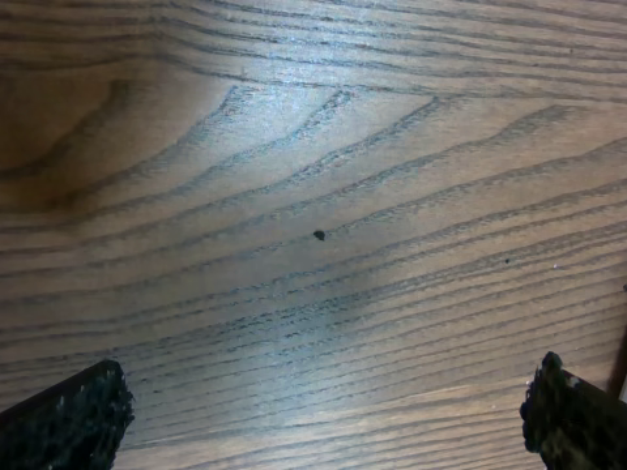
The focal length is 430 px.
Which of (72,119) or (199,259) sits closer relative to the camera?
(72,119)

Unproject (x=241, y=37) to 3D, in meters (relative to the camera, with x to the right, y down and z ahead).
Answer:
(-0.020, -0.055, 0.118)

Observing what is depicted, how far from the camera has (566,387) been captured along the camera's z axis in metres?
0.083

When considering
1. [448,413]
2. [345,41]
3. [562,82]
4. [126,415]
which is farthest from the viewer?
[448,413]

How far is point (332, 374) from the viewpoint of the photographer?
0.162 m

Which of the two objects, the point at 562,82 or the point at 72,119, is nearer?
the point at 72,119

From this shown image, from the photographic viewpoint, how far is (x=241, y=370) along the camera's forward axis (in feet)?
0.497

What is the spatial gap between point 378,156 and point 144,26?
7.6 cm

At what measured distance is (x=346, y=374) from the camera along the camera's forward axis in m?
0.163

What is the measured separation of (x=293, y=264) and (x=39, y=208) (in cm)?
7.4

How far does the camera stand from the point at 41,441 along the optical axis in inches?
2.81

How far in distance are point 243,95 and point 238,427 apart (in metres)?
0.118

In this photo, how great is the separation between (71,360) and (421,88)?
5.53 inches

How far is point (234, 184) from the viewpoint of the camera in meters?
0.131

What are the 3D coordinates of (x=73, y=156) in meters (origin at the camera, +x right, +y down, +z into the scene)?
(-0.065, -0.021, 0.118)

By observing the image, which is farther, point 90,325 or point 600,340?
point 600,340

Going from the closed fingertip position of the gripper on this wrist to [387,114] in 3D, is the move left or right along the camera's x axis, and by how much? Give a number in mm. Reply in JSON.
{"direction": "right", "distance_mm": 19}

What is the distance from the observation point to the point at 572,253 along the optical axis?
173 mm

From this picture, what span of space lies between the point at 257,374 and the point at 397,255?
66 millimetres

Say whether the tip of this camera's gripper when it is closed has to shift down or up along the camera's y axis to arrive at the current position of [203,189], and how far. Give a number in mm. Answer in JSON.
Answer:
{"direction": "up", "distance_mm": 47}

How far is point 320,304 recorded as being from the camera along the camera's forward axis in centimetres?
15.1

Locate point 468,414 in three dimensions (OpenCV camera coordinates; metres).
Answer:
(0.070, 0.082, 0.188)

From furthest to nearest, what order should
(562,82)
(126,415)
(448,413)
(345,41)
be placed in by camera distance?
(448,413)
(562,82)
(345,41)
(126,415)

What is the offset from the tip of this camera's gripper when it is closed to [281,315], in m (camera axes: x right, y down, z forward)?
(-0.015, -0.006, 0.054)

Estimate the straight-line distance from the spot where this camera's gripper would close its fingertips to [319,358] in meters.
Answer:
0.064

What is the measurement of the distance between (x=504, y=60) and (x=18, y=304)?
0.170m

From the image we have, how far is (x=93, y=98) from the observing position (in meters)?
0.115
